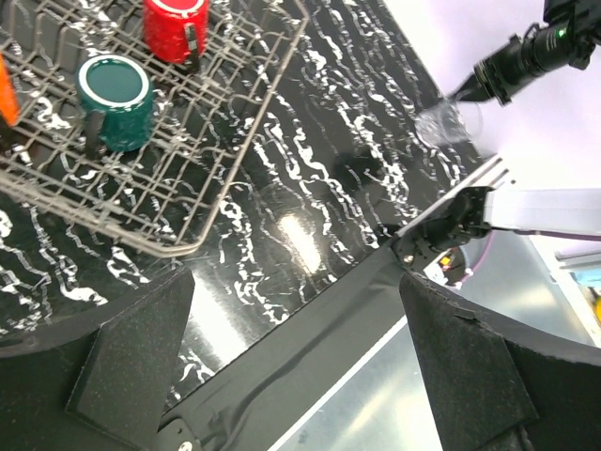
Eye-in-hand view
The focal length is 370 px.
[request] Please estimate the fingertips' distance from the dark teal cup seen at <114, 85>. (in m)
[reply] About 0.384 m.
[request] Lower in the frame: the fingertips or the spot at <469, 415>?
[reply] The spot at <469, 415>.
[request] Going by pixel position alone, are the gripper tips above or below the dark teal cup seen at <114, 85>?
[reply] Below.
